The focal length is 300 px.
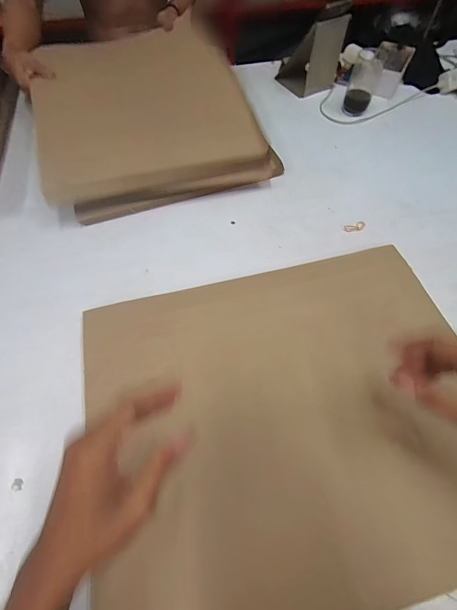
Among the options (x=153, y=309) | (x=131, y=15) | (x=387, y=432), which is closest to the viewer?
(x=387, y=432)

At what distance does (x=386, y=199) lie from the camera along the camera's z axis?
0.623 metres

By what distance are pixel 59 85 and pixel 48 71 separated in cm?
4.8

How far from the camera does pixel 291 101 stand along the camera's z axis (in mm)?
797

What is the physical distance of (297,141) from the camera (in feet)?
2.327

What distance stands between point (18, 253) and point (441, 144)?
942 millimetres

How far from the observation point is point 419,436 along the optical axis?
380mm

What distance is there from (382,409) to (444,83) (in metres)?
0.883

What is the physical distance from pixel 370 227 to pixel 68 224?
57.9 centimetres

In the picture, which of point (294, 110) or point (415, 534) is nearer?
point (415, 534)

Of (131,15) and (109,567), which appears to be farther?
(131,15)

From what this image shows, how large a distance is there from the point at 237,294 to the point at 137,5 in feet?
3.120

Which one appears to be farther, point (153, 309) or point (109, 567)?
point (153, 309)

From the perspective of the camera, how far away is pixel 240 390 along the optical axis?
0.416 meters

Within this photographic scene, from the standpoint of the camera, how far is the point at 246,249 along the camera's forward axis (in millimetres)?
565

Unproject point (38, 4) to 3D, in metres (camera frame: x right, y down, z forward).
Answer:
(-0.475, -0.750, 0.756)

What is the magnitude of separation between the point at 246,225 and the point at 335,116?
0.426m

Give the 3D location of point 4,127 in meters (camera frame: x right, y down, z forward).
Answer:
(-0.515, -0.408, 0.695)

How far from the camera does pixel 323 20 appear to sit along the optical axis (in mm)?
670

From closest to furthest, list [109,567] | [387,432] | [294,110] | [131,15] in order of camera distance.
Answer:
1. [109,567]
2. [387,432]
3. [294,110]
4. [131,15]

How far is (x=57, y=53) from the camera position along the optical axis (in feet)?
2.350

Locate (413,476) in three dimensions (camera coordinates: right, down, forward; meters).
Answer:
(0.223, 0.207, 0.366)

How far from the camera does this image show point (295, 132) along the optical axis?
2.390 feet
